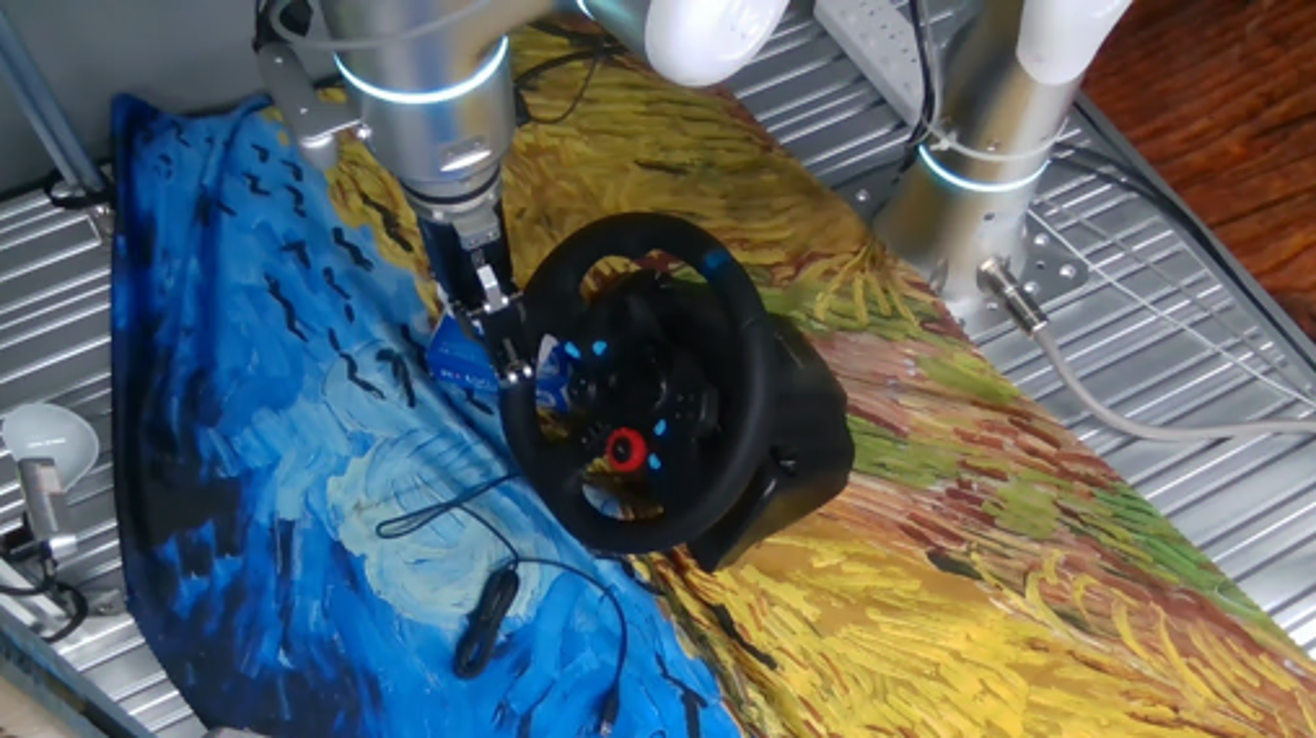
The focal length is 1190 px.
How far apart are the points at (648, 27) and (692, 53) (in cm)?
2.6
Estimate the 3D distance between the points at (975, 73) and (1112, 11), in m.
0.113
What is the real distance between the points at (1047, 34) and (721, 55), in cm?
38.4
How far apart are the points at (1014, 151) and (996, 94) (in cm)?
6.7
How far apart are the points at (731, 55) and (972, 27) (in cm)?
40.8
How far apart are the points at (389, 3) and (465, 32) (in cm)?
4.7
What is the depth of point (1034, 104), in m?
0.982
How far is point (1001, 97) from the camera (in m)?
0.980
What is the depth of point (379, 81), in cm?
66.3
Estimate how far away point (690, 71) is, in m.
0.635
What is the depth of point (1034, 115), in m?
0.994
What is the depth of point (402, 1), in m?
0.611
